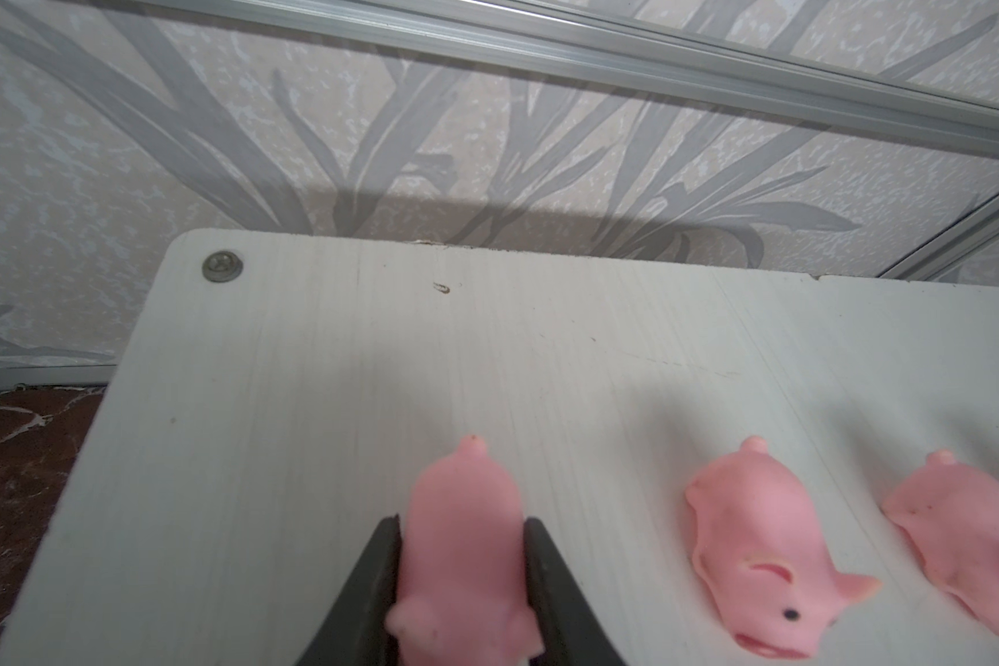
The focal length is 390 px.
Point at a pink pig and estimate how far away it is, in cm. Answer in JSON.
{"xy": [762, 560], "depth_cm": 9.4}
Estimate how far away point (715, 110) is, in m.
0.339
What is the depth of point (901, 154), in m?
0.410
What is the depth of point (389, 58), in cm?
26.7
